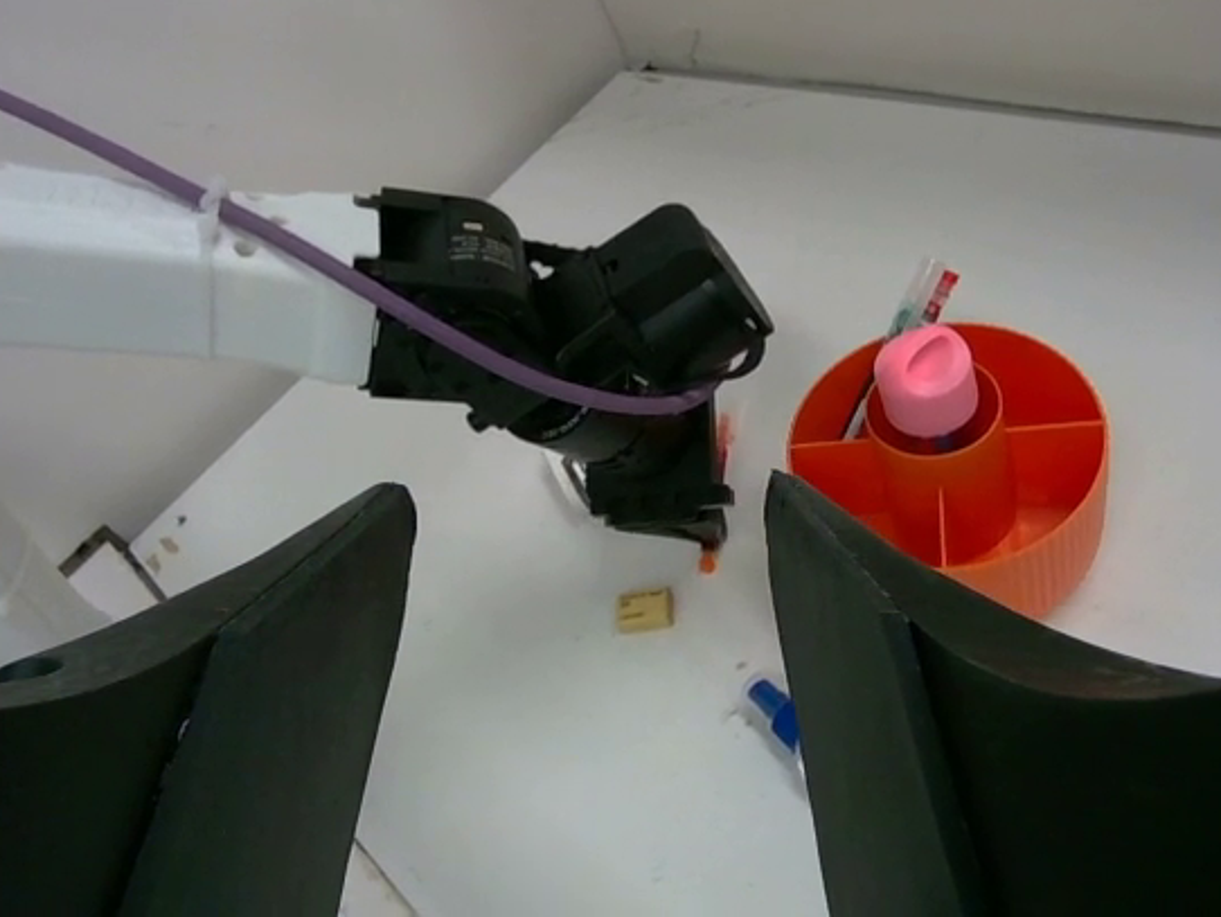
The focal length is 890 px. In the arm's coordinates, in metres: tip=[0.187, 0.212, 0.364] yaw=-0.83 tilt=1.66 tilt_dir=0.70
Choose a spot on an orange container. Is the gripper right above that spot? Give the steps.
Orange container: pixel (1003, 512)
Where the gripper would land: below the image
Offset right in the image: about 0.097 m
Offset up in the image: about 0.173 m
Image right, in the arm's axes = (cos(yaw), sin(yaw)) = (cos(-0.83), sin(-0.83)) = (0.675, -0.738)
Image up, in the arm's axes = (-sin(yaw), cos(yaw)) = (0.738, 0.675)
Move = offset right * image right + offset up * image up = 0.097 * (0.675, -0.738) + 0.173 * (0.738, 0.675) = (0.193, 0.045) m
Goal = tip + move = (0.187, 0.212) + (0.193, 0.045) = (0.380, 0.257) m
Length of the move = sqrt(0.193^2 + 0.045^2) = 0.198 m
Lined up (within 0.02 m)? 0.198 >= 0.02, so no
